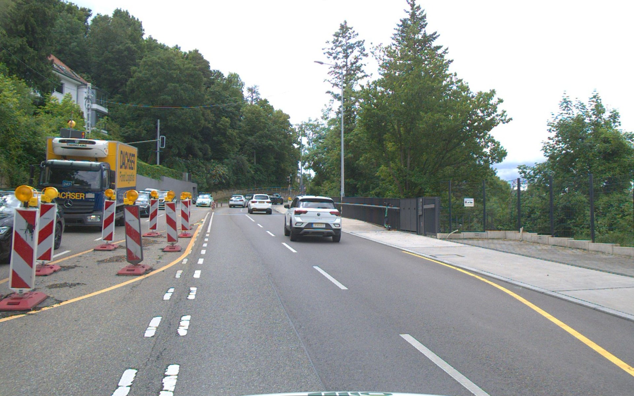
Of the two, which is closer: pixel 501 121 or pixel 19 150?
pixel 501 121

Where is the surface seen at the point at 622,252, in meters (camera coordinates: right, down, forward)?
(8.38, 1.54, 14.88)

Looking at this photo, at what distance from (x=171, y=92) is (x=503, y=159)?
62.0 meters

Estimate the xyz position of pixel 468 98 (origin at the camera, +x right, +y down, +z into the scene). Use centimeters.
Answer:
(698, -437, 2543)

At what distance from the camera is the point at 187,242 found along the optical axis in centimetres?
1701

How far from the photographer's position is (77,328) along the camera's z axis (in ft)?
20.0

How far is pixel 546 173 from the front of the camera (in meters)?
21.3

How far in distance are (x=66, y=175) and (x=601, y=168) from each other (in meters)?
20.4

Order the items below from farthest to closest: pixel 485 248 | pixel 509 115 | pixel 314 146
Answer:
pixel 314 146, pixel 509 115, pixel 485 248

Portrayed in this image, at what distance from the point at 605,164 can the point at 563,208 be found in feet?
7.27

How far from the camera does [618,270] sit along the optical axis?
11646mm

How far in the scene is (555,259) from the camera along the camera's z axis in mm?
13560

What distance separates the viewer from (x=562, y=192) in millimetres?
20692

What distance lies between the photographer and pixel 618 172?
19.9 metres

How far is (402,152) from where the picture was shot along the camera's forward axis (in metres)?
26.8

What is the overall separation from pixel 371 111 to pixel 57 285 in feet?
64.4

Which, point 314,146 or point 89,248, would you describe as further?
point 314,146

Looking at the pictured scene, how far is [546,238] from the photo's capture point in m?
18.3

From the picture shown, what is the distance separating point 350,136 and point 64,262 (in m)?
33.6

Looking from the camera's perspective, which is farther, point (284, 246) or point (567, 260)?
point (284, 246)

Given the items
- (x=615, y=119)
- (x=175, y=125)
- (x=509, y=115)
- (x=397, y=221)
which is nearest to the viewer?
(x=615, y=119)

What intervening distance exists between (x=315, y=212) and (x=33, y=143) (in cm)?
1665

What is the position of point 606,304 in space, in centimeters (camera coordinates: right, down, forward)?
(439, 161, 824)
